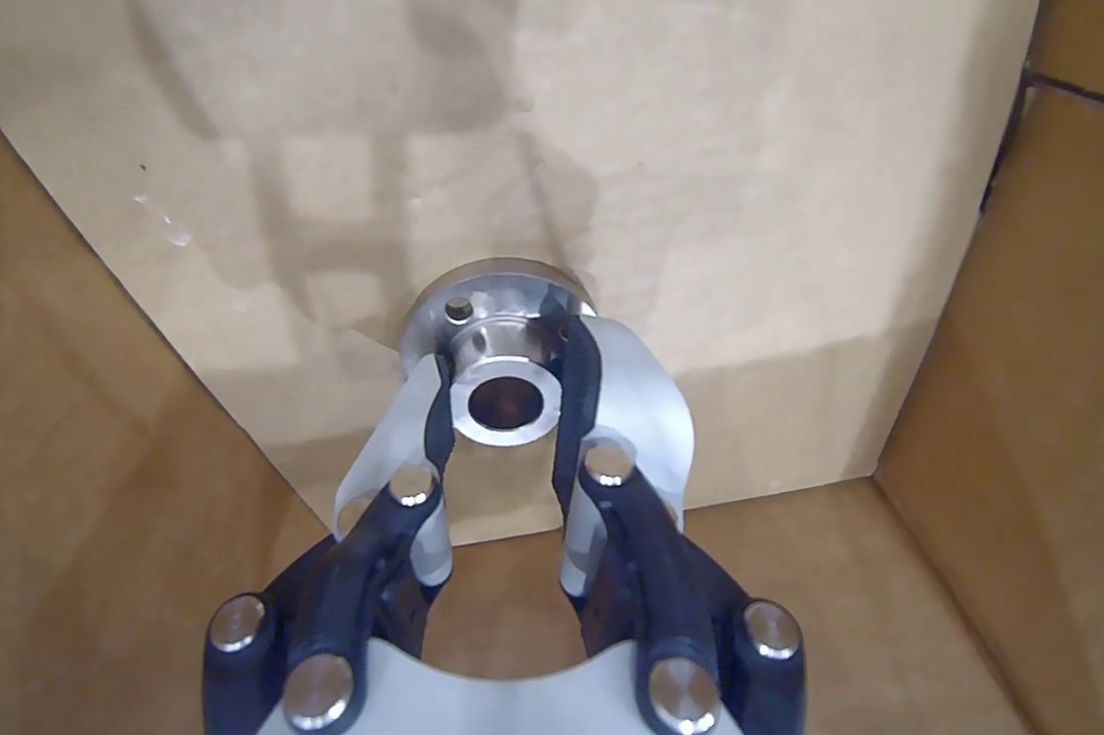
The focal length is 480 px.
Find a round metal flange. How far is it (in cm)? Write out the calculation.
Position in the image: (493, 315)
Endpoints: (461, 432), (519, 259)
Span in pixels = √((519 − 461)² + (432 − 259)²) = 182 px
Actual span ≈ 4.7 cm
Depth = focal length × actual span ÷ span in pixels = 480 × 4.7 ÷ 182 = 12.4 cm
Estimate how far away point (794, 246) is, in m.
0.116
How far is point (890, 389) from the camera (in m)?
0.151
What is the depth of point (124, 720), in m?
0.098
